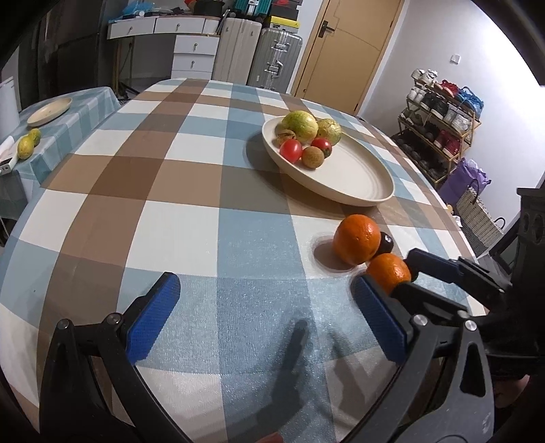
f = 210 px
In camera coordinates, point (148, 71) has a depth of 172.2 cm.
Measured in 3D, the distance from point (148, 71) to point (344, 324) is 275.7 cm.
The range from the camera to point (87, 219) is 14.7 cm.
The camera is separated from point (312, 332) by 14.5 cm.
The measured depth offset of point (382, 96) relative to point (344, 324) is 203.8 cm.
